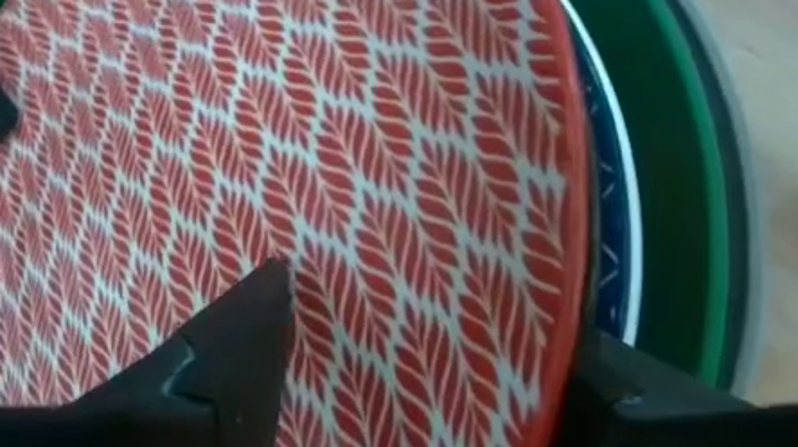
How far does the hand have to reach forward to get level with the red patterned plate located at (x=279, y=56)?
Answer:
Around 3.9 centimetres
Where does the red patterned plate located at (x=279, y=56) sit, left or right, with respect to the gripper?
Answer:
Left
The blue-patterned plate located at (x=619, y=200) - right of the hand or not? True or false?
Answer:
True
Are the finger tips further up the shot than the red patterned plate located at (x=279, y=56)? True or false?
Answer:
False
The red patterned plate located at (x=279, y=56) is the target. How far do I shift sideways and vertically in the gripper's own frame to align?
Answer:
Left 2.3 centimetres, up 3.5 centimetres
